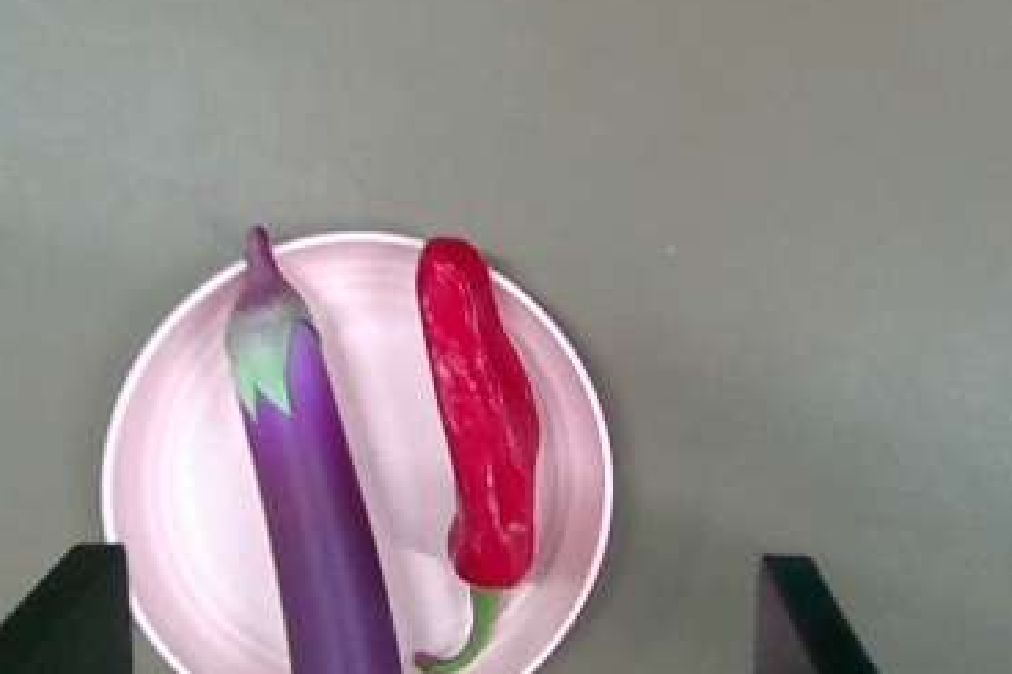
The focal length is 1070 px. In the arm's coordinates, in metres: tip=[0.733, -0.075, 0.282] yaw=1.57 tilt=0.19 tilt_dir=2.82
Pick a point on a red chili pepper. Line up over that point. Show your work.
Red chili pepper: at (488, 408)
Going straight down, the gripper lands at: (449, 437)
Offset right in the image ~ 0.014 m
Offset up in the image ~ 0.011 m
Image right, in the arm's axes = (cos(yaw), sin(yaw)) = (cos(1.57), sin(1.57)) = (0.001, 1.000)
Image up, in the arm's axes = (-sin(yaw), cos(yaw)) = (-1.000, 0.001)
Move = offset right * image right + offset up * image up = 0.014 * (0.001, 1.000) + 0.011 * (-1.000, 0.001) = (-0.011, 0.014) m
New position = tip + move = (0.733, -0.075) + (-0.011, 0.014) = (0.722, -0.061) m
Length of the move = sqrt((-0.011)**2 + 0.014**2) = 0.018 m
Lined up before the move (within 0.02 m)? 0.018 < 0.02, so yes
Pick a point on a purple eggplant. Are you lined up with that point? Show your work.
Purple eggplant: at (347, 667)
Going straight down, the gripper lands at: (449, 437)
Offset right in the image ~ -0.038 m
Offset up in the image ~ -0.080 m
Image right, in the arm's axes = (cos(yaw), sin(yaw)) = (cos(1.57), sin(1.57)) = (0.001, 1.000)
Image up, in the arm's axes = (-sin(yaw), cos(yaw)) = (-1.000, 0.001)
Move = offset right * image right + offset up * image up = -0.038 * (0.001, 1.000) + (-0.080) * (-1.000, 0.001) = (0.080, -0.038) m
New position = tip + move = (0.733, -0.075) + (0.080, -0.038) = (0.813, -0.113) m
Length of the move = sqrt(0.080**2 + (-0.038)**2) = 0.089 m
Lined up (within 0.02 m)? 0.089 >= 0.02, so no
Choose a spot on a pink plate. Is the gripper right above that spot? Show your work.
Pink plate: at (177, 477)
Going straight down, the gripper lands at: (449, 437)
Offset right in the image ~ -0.111 m
Offset up in the image ~ -0.018 m
Image right, in the arm's axes = (cos(yaw), sin(yaw)) = (cos(1.57), sin(1.57)) = (0.001, 1.000)
Image up, in the arm's axes = (-sin(yaw), cos(yaw)) = (-1.000, 0.001)
Move = offset right * image right + offset up * image up = -0.111 * (0.001, 1.000) + (-0.018) * (-1.000, 0.001) = (0.018, -0.111) m
New position = tip + move = (0.733, -0.075) + (0.018, -0.111) = (0.751, -0.186) m
Length of the move = sqrt(0.018**2 + (-0.111)**2) = 0.112 m
Lined up (within 0.02 m)? 0.112 >= 0.02, so no
